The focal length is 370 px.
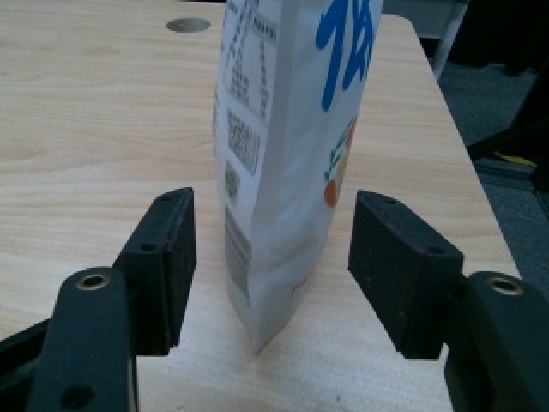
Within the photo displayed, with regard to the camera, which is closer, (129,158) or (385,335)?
(385,335)

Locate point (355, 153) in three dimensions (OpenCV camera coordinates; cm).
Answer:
(5.2, -3.4, 24.8)

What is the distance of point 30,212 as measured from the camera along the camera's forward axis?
19.2 cm

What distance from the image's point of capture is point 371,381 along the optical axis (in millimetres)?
143

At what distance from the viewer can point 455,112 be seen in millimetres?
1445

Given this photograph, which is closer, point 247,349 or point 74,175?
point 247,349

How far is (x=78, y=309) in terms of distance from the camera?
60 millimetres

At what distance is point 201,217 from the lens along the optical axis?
7.79 inches

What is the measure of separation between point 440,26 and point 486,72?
1.397 feet

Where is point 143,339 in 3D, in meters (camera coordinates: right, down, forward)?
(-0.028, 0.028, 0.076)

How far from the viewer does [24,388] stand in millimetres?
58

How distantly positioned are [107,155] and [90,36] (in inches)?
8.42

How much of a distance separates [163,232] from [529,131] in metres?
1.26

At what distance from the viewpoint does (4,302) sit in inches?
6.00

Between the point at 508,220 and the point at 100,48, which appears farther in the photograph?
the point at 508,220

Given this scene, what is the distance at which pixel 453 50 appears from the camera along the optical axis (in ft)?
5.10

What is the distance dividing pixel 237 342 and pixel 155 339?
79 millimetres
